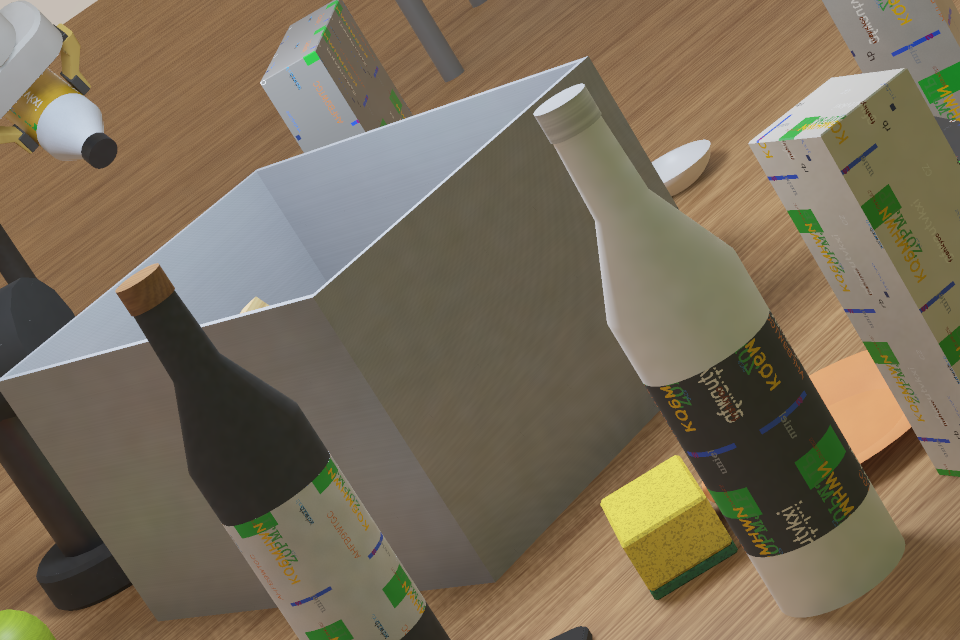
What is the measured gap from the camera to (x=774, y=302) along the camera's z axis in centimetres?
185.3

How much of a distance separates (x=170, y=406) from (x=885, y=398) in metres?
0.50

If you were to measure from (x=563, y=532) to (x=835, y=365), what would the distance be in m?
0.20

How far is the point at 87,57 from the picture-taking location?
5.64 metres

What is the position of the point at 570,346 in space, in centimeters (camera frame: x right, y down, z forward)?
(6.0, 1.8, 174.5)

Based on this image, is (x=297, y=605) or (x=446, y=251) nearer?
(x=297, y=605)

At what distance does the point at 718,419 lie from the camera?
1.35 metres

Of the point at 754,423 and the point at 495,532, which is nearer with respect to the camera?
the point at 754,423

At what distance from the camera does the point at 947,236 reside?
136.9 centimetres

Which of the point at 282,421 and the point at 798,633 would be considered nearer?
the point at 798,633

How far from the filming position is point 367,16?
4017 mm

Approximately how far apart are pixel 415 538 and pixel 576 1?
1612 mm

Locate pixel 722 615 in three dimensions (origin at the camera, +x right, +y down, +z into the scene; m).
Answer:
(0.133, 0.162, 1.447)

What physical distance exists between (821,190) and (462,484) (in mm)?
396

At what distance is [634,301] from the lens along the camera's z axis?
1336 mm

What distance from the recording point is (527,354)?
172.0cm

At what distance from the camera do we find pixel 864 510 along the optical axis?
1.38 m

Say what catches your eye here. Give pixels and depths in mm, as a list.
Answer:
- bottle (726, 380): 1339 mm
